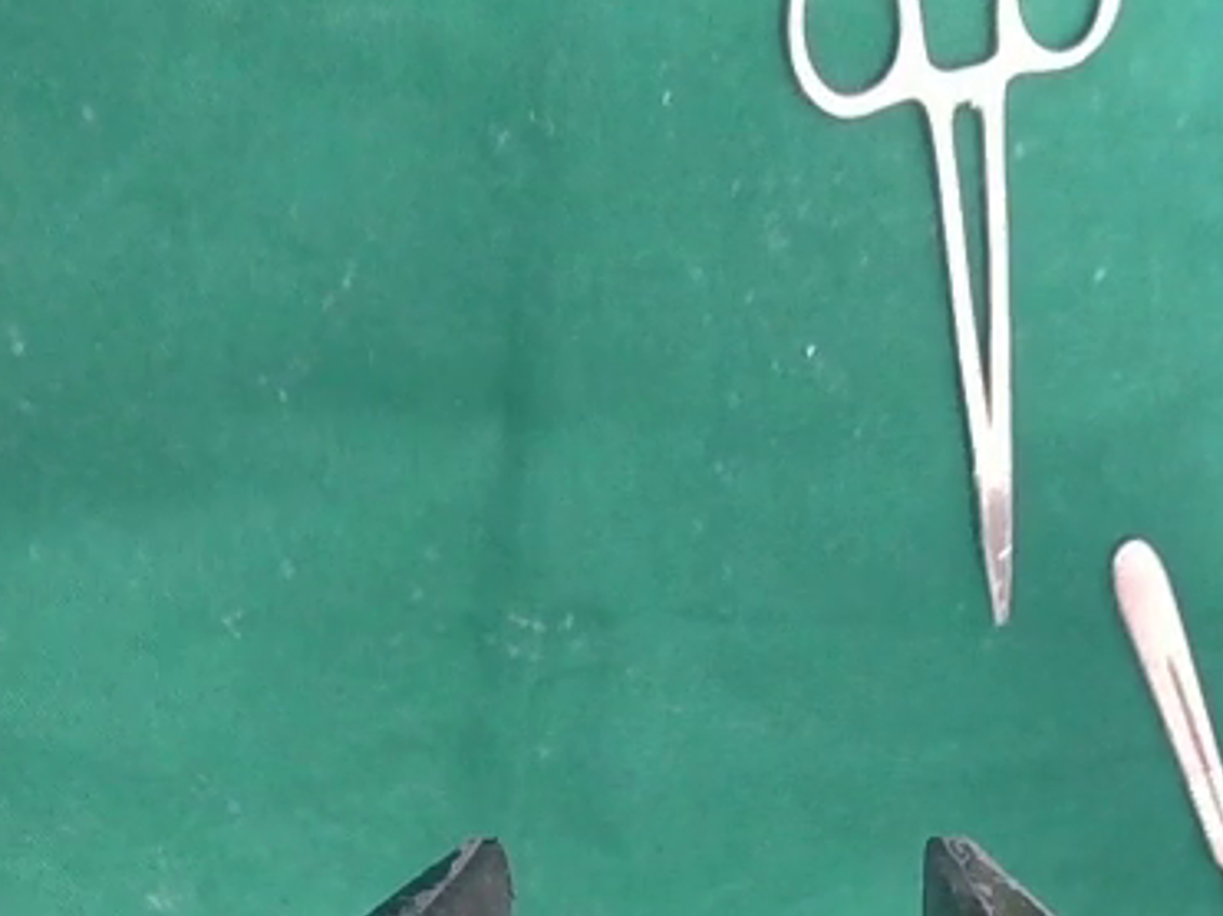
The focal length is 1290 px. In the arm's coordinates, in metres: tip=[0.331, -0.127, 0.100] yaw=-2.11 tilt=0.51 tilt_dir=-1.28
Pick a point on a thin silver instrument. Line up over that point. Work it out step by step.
Thin silver instrument: at (1145, 598)
Where the gripper would land: (558, 571)
Error right in the picture ≈ 0.123 m
Error up in the picture ≈ -0.025 m
Picture right, in the arm's axes = (cos(yaw), sin(yaw)) = (cos(-2.11), sin(-2.11)) = (-0.513, -0.858)
Picture up, in the arm's axes = (-sin(yaw), cos(yaw)) = (0.858, -0.513)
Move = error right × picture right + error up × picture up = 0.123 × (-0.513, -0.858) + (-0.025) × (0.858, -0.513) = (-0.085, -0.093) m
Target = tip + move = (0.331, -0.127) + (-0.085, -0.093) = (0.246, -0.220) m
Distance to move = √((-0.085)² + (-0.093)²) = 0.126 m
Lined up to begin with (within 0.02 m)? 0.126 ≥ 0.02, so no
